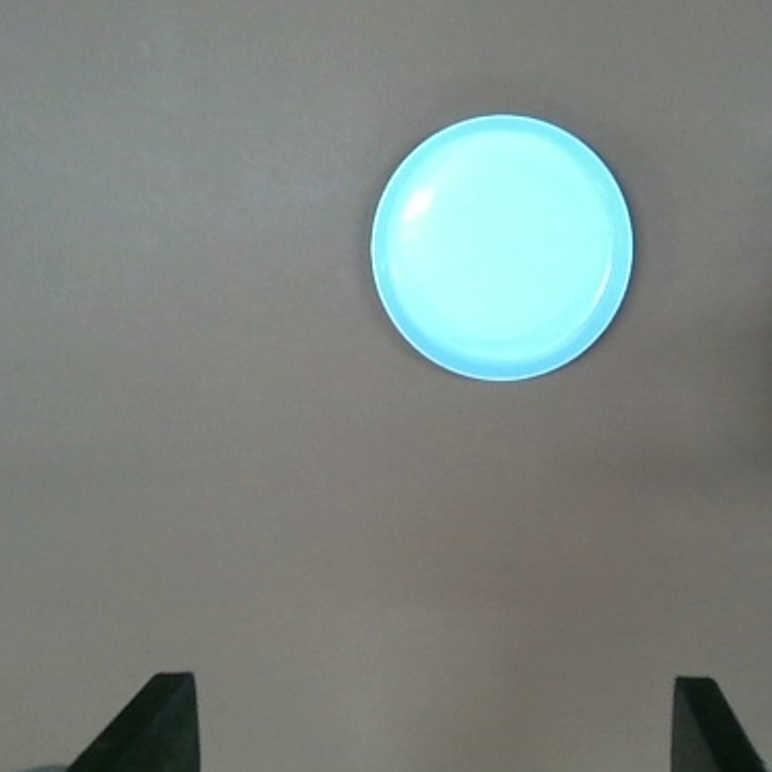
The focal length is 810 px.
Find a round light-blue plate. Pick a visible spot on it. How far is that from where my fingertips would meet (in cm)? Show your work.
Where the fingertips would meet: pixel (434, 721), depth ≈ 16.4 cm
Round light-blue plate: pixel (504, 221), depth ≈ 57.9 cm
Forward = object depth − fingertip depth = 57.9 − 16.4 = 41.5 cm
Right of the fingertips ≈ 2.4 cm
Down from the fingertips ≈ -20.2 cm
Distance = √(forward² + right² + down²) = √(41.5² + 2.4² + (-20.2)²) = 46.2 cm
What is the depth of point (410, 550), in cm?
64.3
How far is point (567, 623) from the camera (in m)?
0.652
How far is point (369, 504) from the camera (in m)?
0.636
